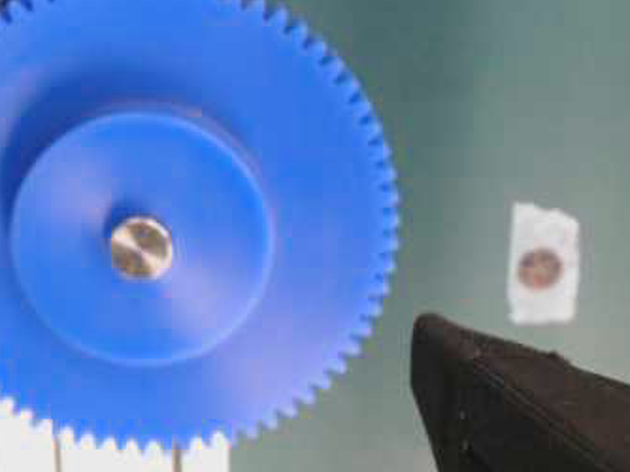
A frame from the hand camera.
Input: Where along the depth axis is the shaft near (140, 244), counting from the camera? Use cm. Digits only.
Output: 22.7
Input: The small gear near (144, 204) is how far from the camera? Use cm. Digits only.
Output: 22.7
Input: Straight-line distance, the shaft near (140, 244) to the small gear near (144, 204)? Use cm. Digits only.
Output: 0.8
